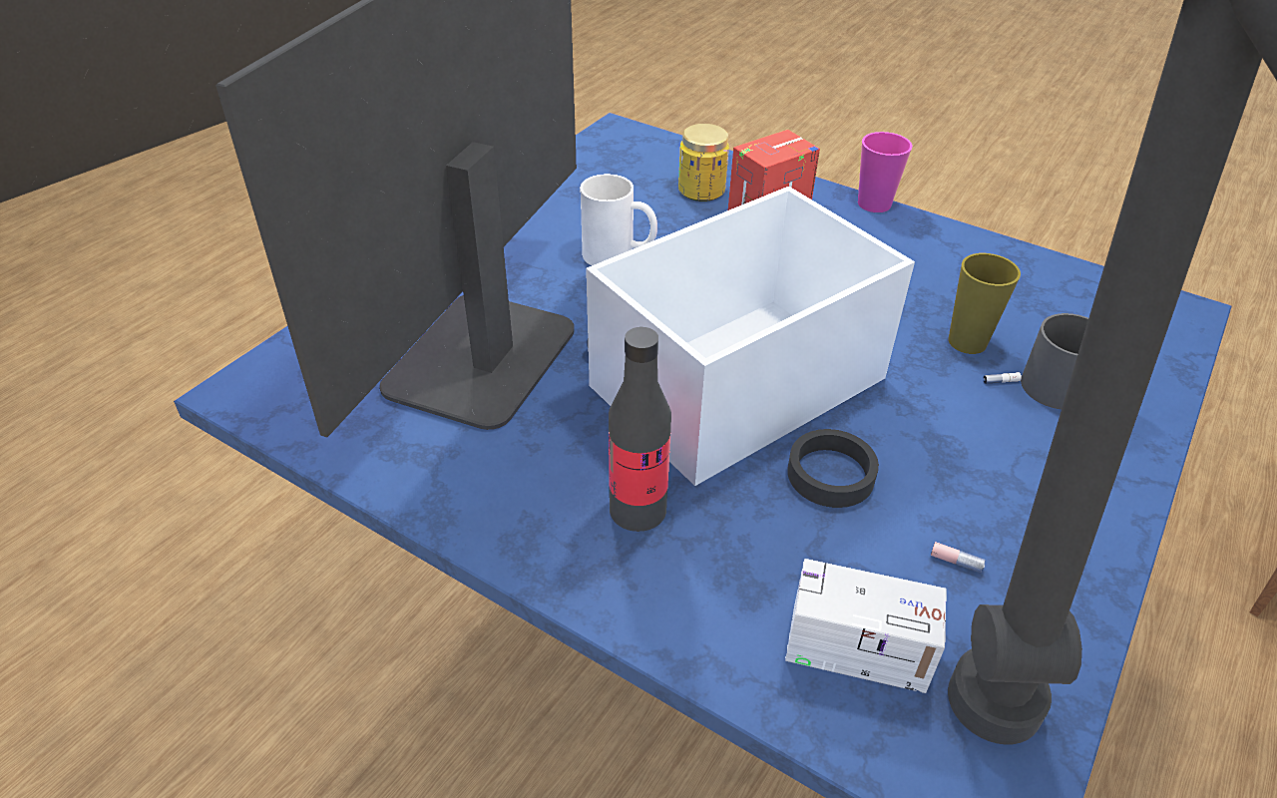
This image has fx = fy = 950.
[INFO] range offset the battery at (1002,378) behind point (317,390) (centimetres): 28.4
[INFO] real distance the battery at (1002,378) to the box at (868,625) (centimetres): 47.2
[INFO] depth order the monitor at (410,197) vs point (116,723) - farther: point (116,723)
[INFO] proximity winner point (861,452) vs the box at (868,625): box at (868,625)
